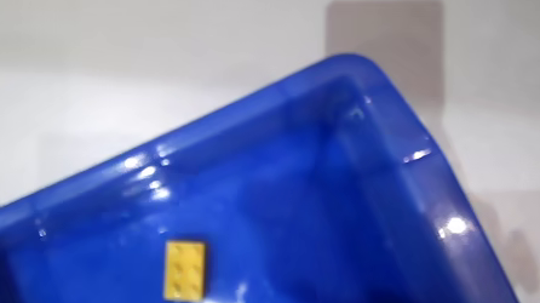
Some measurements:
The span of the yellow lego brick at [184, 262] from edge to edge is 1.7 centimeters.
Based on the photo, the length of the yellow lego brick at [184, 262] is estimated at 2.7 centimeters.
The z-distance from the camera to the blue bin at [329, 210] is 18.9 centimeters.
